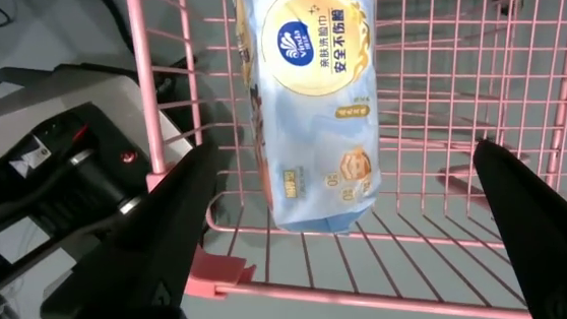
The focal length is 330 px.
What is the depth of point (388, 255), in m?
0.991
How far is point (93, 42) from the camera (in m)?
0.868
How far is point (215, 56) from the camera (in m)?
0.868
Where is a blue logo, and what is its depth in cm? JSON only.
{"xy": [294, 40], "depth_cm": 18.9}
